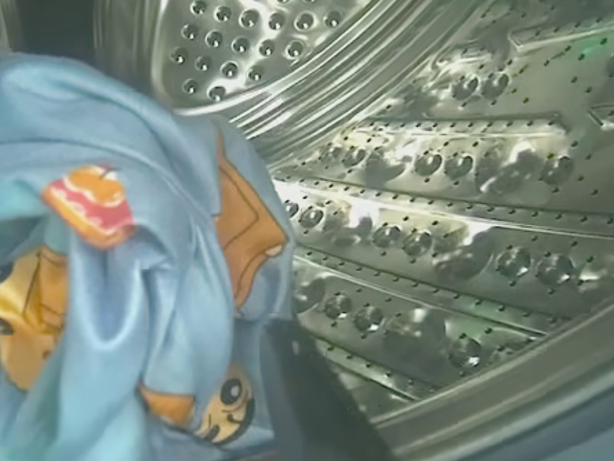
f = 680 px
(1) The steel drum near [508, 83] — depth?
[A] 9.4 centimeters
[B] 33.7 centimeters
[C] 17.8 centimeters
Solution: [B]
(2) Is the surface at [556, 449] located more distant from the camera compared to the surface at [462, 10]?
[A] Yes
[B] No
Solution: [B]
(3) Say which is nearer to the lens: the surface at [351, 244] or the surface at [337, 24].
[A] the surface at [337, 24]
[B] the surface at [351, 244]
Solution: [B]
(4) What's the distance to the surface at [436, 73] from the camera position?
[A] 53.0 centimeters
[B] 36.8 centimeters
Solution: [B]
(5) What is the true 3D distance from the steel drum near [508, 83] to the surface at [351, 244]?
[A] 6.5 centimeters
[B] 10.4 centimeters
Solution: [B]
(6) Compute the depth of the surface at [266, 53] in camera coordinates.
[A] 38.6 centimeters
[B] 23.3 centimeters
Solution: [A]
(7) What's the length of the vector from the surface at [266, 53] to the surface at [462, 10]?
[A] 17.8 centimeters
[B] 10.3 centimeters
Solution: [B]
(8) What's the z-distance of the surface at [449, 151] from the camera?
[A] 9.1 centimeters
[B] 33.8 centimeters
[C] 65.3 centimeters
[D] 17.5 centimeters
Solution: [B]
